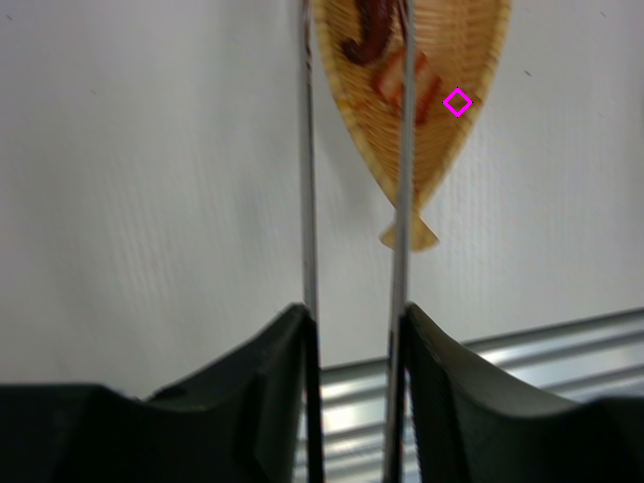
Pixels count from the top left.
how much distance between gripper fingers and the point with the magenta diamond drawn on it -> 15.1 centimetres
